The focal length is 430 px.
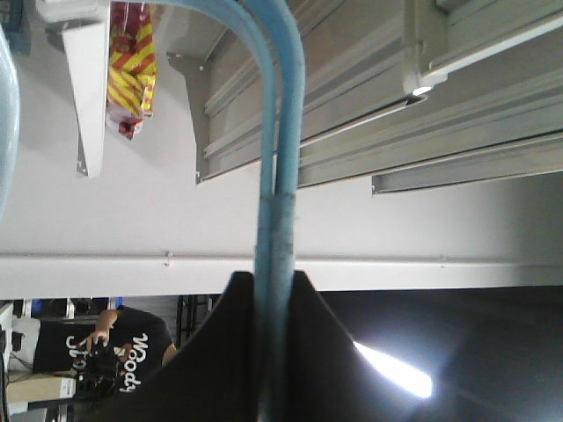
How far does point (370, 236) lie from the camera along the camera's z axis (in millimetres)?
1724

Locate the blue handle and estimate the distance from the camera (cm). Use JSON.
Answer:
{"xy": [288, 167], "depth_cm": 10.5}

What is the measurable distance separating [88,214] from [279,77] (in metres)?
1.238

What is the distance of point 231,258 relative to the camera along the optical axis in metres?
1.559

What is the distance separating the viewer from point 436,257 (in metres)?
1.855

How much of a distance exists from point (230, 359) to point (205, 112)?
48.77 inches

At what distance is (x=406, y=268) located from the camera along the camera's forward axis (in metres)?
1.792

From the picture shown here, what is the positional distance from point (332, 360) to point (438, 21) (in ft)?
1.234

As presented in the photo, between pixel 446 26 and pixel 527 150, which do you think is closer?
pixel 446 26

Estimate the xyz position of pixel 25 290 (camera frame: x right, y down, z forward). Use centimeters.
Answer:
(-72.3, 28.7, 128.3)

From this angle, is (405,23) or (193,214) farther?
(193,214)

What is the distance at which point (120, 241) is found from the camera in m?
1.266

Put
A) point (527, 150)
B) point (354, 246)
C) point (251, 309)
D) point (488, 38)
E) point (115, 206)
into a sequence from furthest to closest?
point (354, 246), point (115, 206), point (527, 150), point (488, 38), point (251, 309)

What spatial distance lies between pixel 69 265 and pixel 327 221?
0.925 meters

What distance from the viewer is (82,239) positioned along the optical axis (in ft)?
4.014

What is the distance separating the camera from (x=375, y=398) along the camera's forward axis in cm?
6.5

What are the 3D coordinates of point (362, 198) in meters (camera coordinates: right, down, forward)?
(0.378, 0.020, 1.771)

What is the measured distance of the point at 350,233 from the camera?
1714 mm
